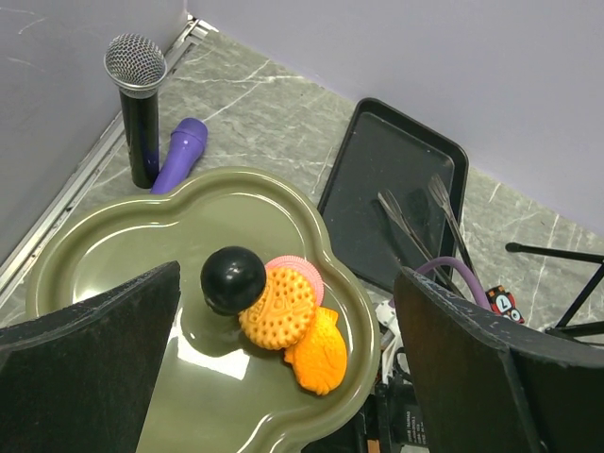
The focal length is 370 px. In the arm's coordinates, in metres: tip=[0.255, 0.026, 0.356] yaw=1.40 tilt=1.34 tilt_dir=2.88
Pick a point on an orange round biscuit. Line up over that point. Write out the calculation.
Orange round biscuit: pixel (281, 315)
Going straight down, the gripper lands at: (248, 311)
Error right in the picture ~ 0.018 m
Error up in the picture ~ -0.003 m
Picture right, in the arm's axes = (cos(yaw), sin(yaw)) = (cos(1.40), sin(1.40)) = (0.170, 0.985)
Picture up, in the arm's axes = (-sin(yaw), cos(yaw)) = (-0.985, 0.170)
Move = error right * picture right + error up * picture up = 0.018 * (0.170, 0.985) + (-0.003) * (-0.985, 0.170) = (0.006, 0.017) m
Target = tip + move = (0.255, 0.026) + (0.006, 0.017) = (0.261, 0.043) m
Distance to move = sqrt(0.006**2 + 0.017**2) = 0.018 m
Lined up before the move (within 0.02 m)? 0.018 < 0.02, so yes
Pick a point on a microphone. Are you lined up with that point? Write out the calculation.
Microphone: pixel (135, 61)
Going straight down, the gripper lands at: (248, 311)
Error right in the picture ~ -0.105 m
Error up in the picture ~ 0.219 m
Picture right, in the arm's axes = (cos(yaw), sin(yaw)) = (cos(1.40), sin(1.40)) = (0.170, 0.985)
Picture up, in the arm's axes = (-sin(yaw), cos(yaw)) = (-0.985, 0.170)
Move = error right * picture right + error up * picture up = -0.105 * (0.170, 0.985) + 0.219 * (-0.985, 0.170) = (-0.234, -0.066) m
Target = tip + move = (0.255, 0.026) + (-0.234, -0.066) = (0.021, -0.040) m
Distance to move = sqrt((-0.234)**2 + (-0.066)**2) = 0.243 m
Lined up (within 0.02 m)? 0.243 >= 0.02, so no
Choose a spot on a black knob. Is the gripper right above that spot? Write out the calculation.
Black knob: pixel (233, 273)
Going straight down, the gripper lands at: (248, 311)
Error right in the picture ~ -0.019 m
Error up in the picture ~ 0.003 m
Picture right, in the arm's axes = (cos(yaw), sin(yaw)) = (cos(1.40), sin(1.40)) = (0.170, 0.985)
Picture up, in the arm's axes = (-sin(yaw), cos(yaw)) = (-0.985, 0.170)
Move = error right * picture right + error up * picture up = -0.019 * (0.170, 0.985) + 0.003 * (-0.985, 0.170) = (-0.006, -0.018) m
Target = tip + move = (0.255, 0.026) + (-0.006, -0.018) = (0.249, 0.008) m
Distance to move = sqrt((-0.006)**2 + (-0.018)**2) = 0.019 m
Lined up (within 0.02 m)? 0.019 < 0.02, so yes
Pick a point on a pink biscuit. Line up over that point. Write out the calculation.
Pink biscuit: pixel (290, 261)
Going straight down, the gripper lands at: (248, 311)
Error right in the picture ~ 0.027 m
Error up in the picture ~ 0.036 m
Picture right, in the arm's axes = (cos(yaw), sin(yaw)) = (cos(1.40), sin(1.40)) = (0.170, 0.985)
Picture up, in the arm's axes = (-sin(yaw), cos(yaw)) = (-0.985, 0.170)
Move = error right * picture right + error up * picture up = 0.027 * (0.170, 0.985) + 0.036 * (-0.985, 0.170) = (-0.031, 0.033) m
Target = tip + move = (0.255, 0.026) + (-0.031, 0.033) = (0.224, 0.059) m
Distance to move = sqrt((-0.031)**2 + 0.033**2) = 0.045 m
Lined up before the move (within 0.02 m)? 0.045 >= 0.02, so no
